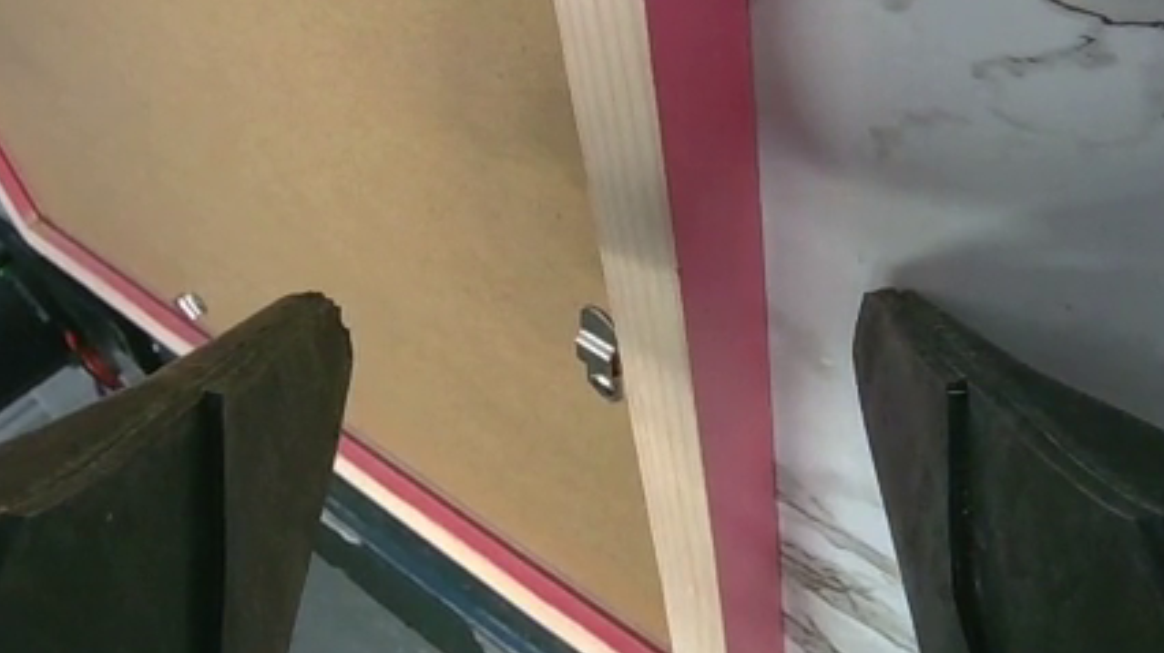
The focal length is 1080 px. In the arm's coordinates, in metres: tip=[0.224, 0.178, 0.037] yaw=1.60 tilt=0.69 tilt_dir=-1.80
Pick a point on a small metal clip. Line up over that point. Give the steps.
Small metal clip: at (599, 378)
Where the gripper would land: (631, 288)
Offset right in the image ≈ -0.014 m
Offset up in the image ≈ -0.039 m
Image right, in the arm's axes = (cos(yaw), sin(yaw)) = (cos(1.60), sin(1.60)) = (-0.029, 1.000)
Image up, in the arm's axes = (-sin(yaw), cos(yaw)) = (-1.000, -0.029)
Move = offset right * image right + offset up * image up = -0.014 * (-0.029, 1.000) + (-0.039) * (-1.000, -0.029) = (0.039, -0.013) m
Target = tip + move = (0.224, 0.178) + (0.039, -0.013) = (0.263, 0.165) m
Length of the move = sqrt(0.039^2 + (-0.013)^2) = 0.041 m
Already lined up (within 0.02 m)? 0.041 >= 0.02, so no
